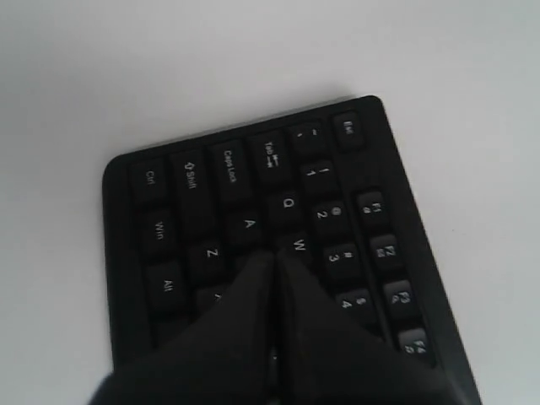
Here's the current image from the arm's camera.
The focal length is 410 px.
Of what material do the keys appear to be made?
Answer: Plastic
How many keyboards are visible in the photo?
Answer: One keyboard
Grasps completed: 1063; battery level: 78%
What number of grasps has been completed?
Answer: 1063 grasps
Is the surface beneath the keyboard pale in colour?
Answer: Yes, the surface beneath the keyboard is pale.
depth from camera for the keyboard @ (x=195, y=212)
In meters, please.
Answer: 0.188 meters
